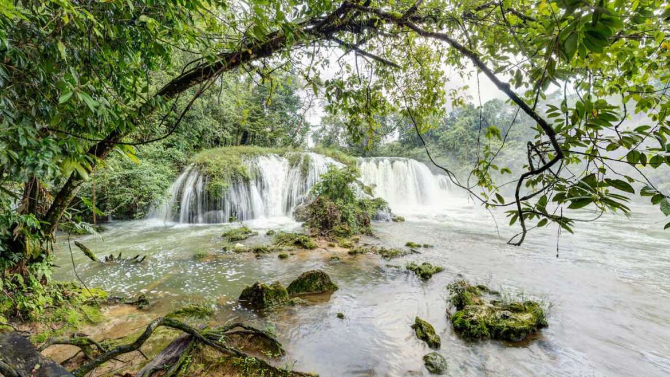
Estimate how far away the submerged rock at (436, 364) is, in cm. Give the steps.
Edge pixels: (423, 363), (447, 363)
Actual size ≈ 27.1 cm
Size in the image = 447 − 423 = 24 px
Focal length ≈ 270 px
Depth = focal length × actual size / size in the image = 270 × 27.1 / 24 = 304.9 cm
